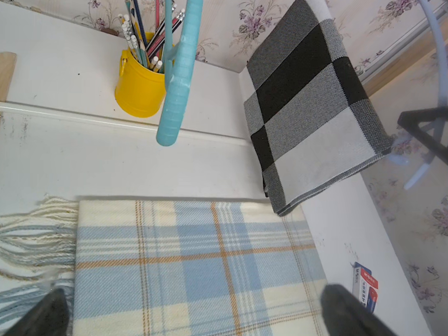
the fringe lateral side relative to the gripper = left
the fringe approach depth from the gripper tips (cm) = 21.1
